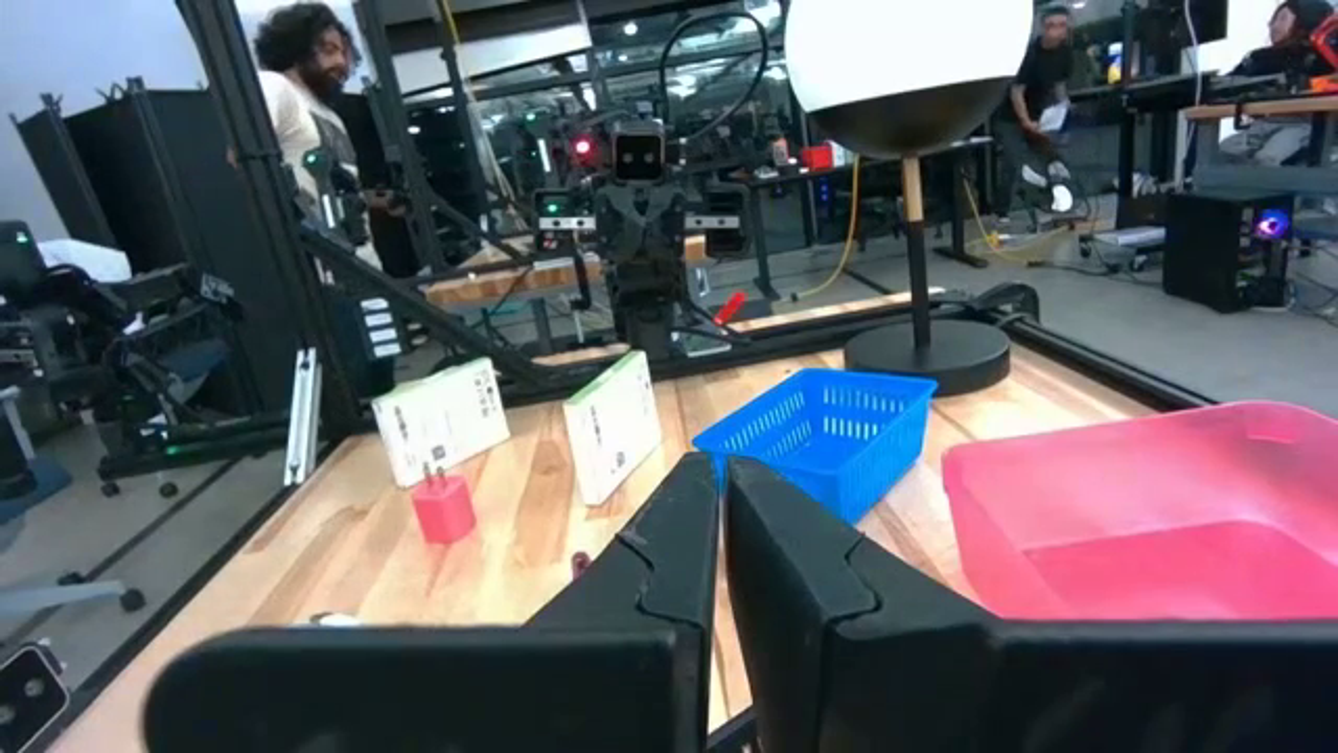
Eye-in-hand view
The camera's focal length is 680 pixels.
What's the distance between the blue basket at column 828, row 427 and the pink bin at column 1150, row 519 in centimetres?
22.3
Before I do anything, I need to know how wide the box at column 440, row 415 is. (in centimetres)
11.4
Depth to the box at column 440, row 415, please. (in centimetres)
61.9
